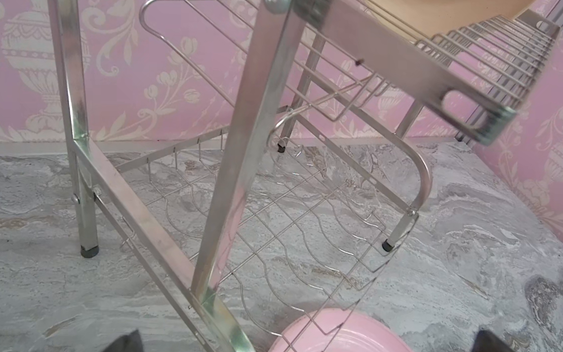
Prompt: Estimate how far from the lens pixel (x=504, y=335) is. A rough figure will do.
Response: Approx. 18 in

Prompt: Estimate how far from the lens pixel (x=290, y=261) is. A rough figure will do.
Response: Approx. 17 in

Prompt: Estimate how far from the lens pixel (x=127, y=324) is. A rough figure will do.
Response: Approx. 13 in

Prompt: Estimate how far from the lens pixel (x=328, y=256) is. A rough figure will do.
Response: Approx. 18 in

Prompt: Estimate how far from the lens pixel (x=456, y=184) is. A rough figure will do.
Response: Approx. 27 in

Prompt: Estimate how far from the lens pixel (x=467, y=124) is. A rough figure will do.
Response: Approx. 4 in

